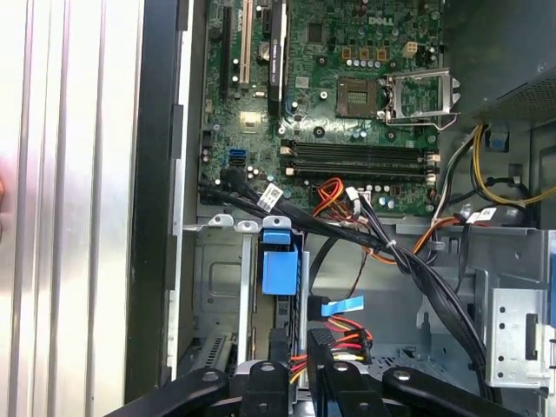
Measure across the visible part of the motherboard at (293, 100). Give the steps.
True size ≈ 24.0 cm
Endpoints: (204, 96), (435, 108)
Size in the image = √((435 - 204)² + (108 - 96)²) = 231 px
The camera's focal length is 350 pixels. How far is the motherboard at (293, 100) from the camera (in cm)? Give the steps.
Distance from the camera = focal length × true size / size in the image = 350 × 24.0 / 231 = 36.4 cm
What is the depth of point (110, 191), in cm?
36.9
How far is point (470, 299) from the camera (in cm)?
36.2
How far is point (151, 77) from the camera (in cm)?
19.5
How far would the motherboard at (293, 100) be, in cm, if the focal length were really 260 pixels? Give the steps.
Distance from the camera = focal length × true size / size in the image = 260 × 24.0 / 231 = 27.0 cm
